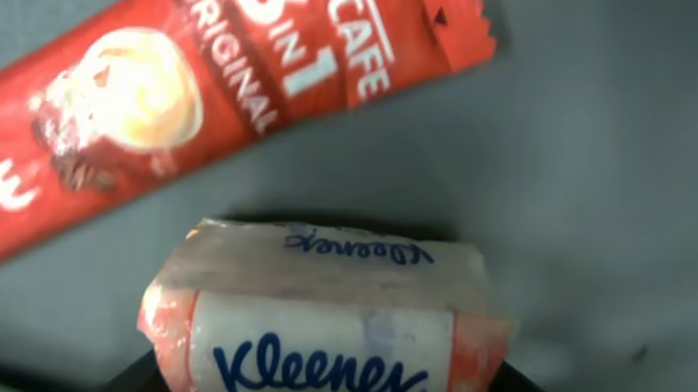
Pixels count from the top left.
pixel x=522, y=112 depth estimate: 8.1 centimeters
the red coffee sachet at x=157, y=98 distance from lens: 6.5 centimeters
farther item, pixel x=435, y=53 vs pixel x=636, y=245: pixel x=636, y=245
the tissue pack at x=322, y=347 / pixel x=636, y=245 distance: 7.0 centimeters
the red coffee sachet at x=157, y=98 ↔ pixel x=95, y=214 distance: 2.7 centimeters
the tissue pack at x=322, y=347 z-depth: 6.3 centimeters
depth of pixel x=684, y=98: 8.2 centimeters
